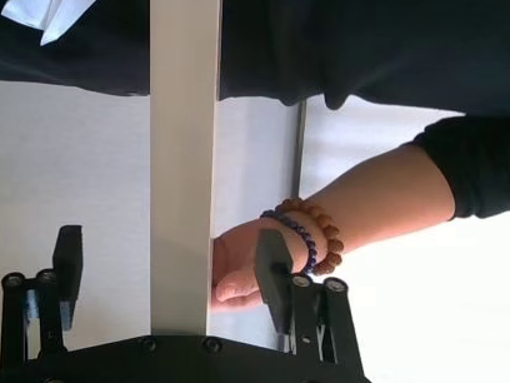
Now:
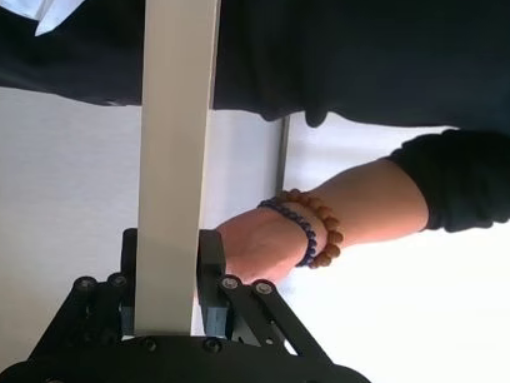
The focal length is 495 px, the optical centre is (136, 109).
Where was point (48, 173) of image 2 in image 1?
[64, 173]
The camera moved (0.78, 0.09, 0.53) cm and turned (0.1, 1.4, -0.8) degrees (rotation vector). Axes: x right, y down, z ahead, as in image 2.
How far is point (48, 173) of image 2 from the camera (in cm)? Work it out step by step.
In image 1: (64, 173)
Lens distortion: small
Without the rotation = (64, 173) rotated by (-0.1, -1.4, 0.8) degrees = (51, 173)
Shift in x = 51 - 48 = 3 px, too small to triangulate
Depth ≈ 134.0 cm
